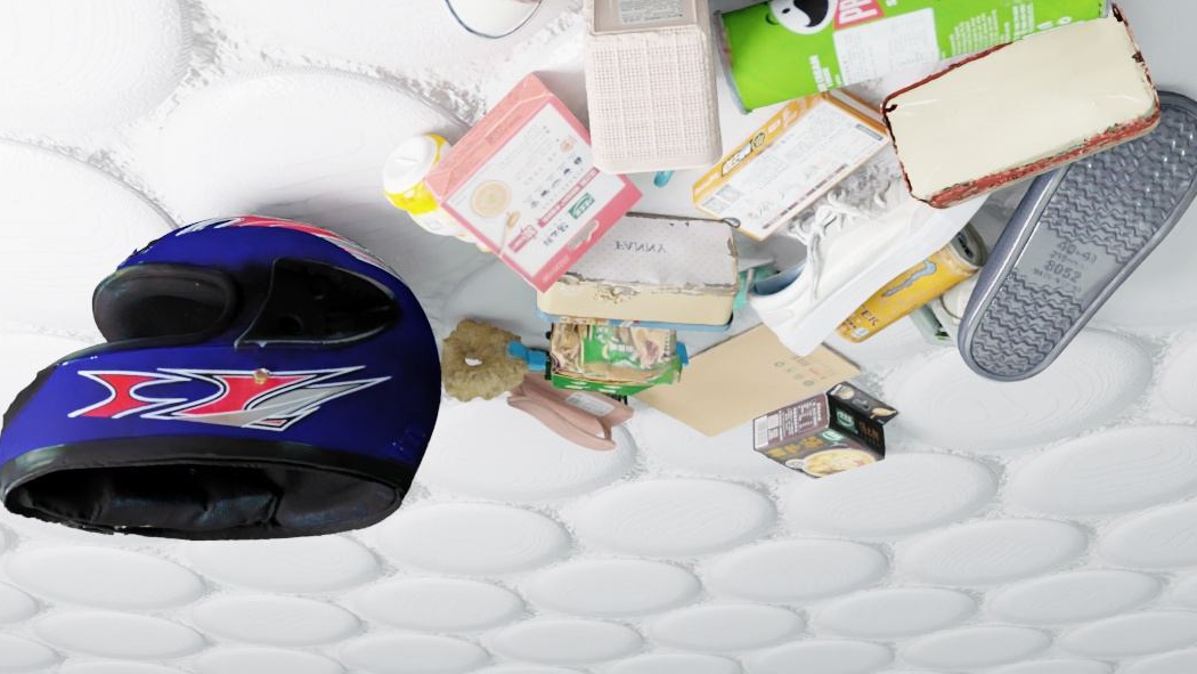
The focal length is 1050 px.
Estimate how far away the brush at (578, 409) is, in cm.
107.1
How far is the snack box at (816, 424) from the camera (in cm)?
117.3
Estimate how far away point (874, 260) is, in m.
0.81
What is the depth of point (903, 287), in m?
0.89
